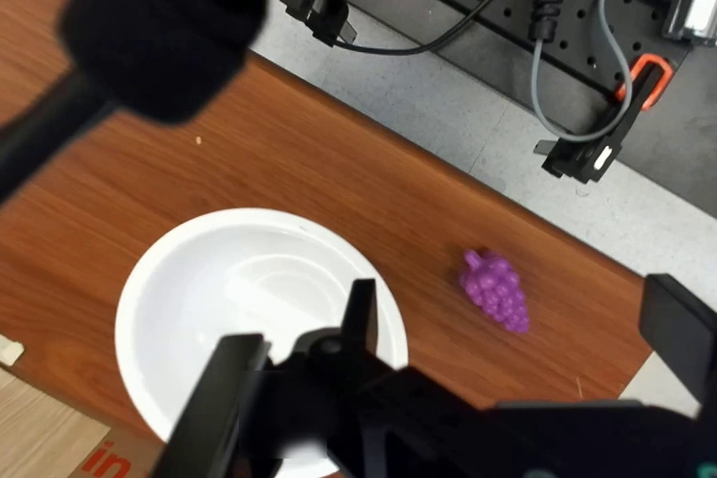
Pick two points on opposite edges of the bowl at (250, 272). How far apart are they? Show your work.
Physical size ~ 19.4 cm
Opposite edges: (116, 349), (374, 268)
Size in pixels = sqrt((374 - 116)**2 + (349 - 268)**2) = 270 px
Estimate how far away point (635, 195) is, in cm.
110.5
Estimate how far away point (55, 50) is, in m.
0.376
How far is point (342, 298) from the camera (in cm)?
40.6
